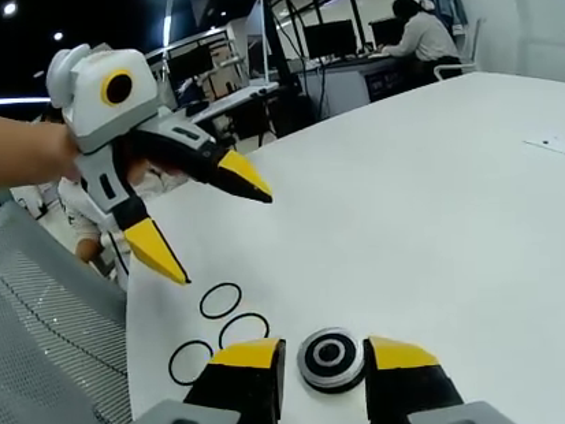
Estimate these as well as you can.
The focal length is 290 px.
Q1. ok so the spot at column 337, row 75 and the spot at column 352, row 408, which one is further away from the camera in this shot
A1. It would be the spot at column 337, row 75.

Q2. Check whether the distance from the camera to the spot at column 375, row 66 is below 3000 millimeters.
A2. yes

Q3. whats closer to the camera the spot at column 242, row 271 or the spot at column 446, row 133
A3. It's the spot at column 242, row 271.

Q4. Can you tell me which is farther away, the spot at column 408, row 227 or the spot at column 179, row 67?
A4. My answer is the spot at column 179, row 67.

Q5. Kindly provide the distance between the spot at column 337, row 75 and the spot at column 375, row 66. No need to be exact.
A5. Just about 339 millimeters.

